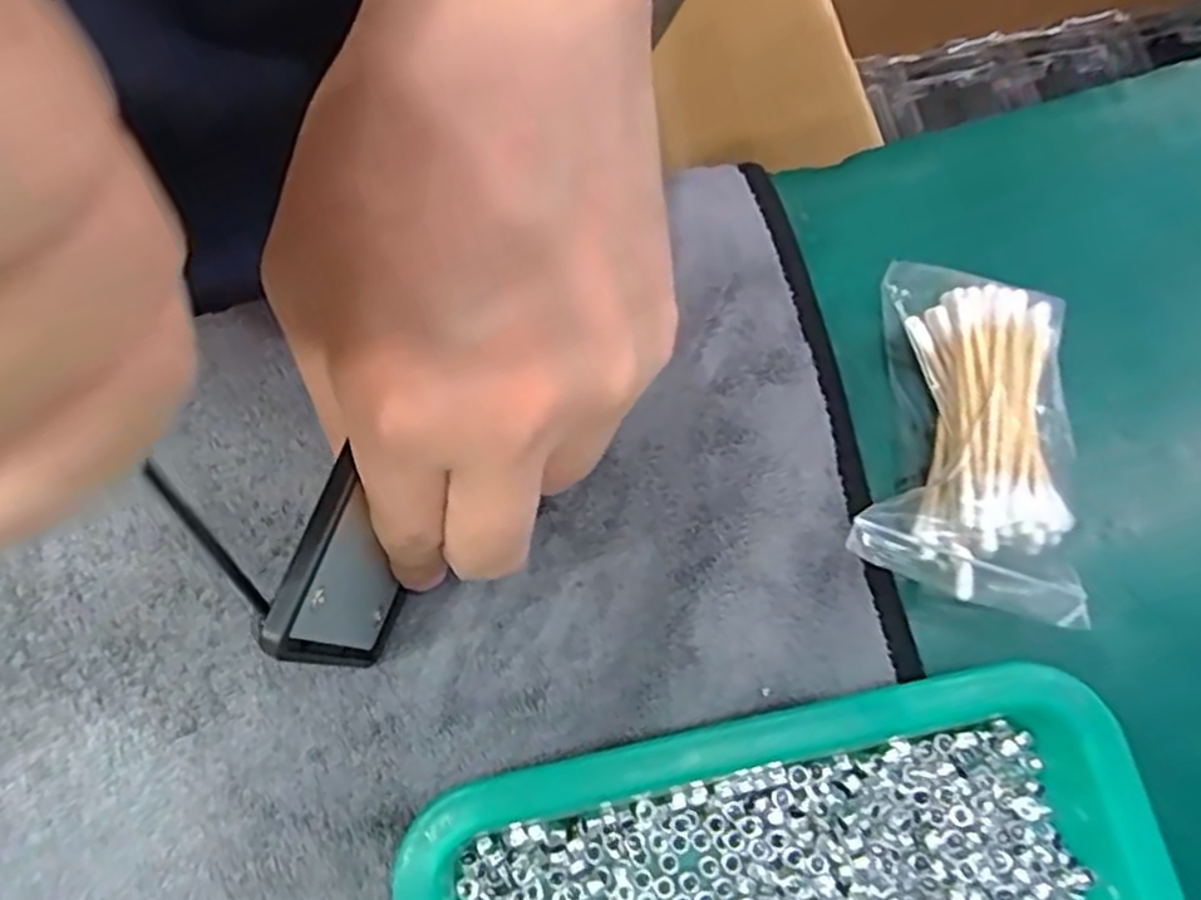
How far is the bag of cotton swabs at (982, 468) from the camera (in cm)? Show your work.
Endpoints: (966, 271), (966, 603)
Actual span ≈ 9.0 cm
Apparent span = 603 - 271 = 332 px
Focal length ≈ 840 px
Distance = focal length · actual span / apparent span = 840 · 9.0 / 332 = 22.8 cm
